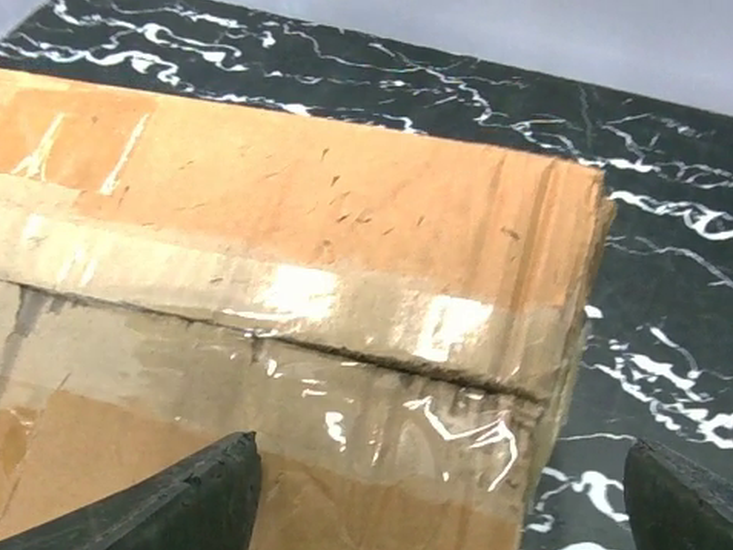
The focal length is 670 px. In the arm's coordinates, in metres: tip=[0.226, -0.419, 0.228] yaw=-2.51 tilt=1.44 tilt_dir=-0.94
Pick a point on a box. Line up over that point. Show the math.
Box: at (134, 274)
Going straight down, the gripper lands at: (439, 452)
Gap right in the picture ≈ -0.077 m
Gap up in the picture ≈ 0.045 m
Picture right, in the arm's axes = (cos(yaw), sin(yaw)) = (cos(-2.51), sin(-2.51)) = (-0.807, -0.590)
Picture up, in the arm's axes = (-sin(yaw), cos(yaw)) = (0.590, -0.807)
Move = gap right × picture right + gap up × picture up = -0.077 × (-0.807, -0.590) + 0.045 × (0.590, -0.807) = (0.089, 0.009) m
Target = tip + move = (0.226, -0.419) + (0.089, 0.009) = (0.315, -0.410) m
Distance to move = √(0.089² + 0.009²) = 0.089 m
Already lined up (within 0.02 m)? 0.089 ≥ 0.02, so no
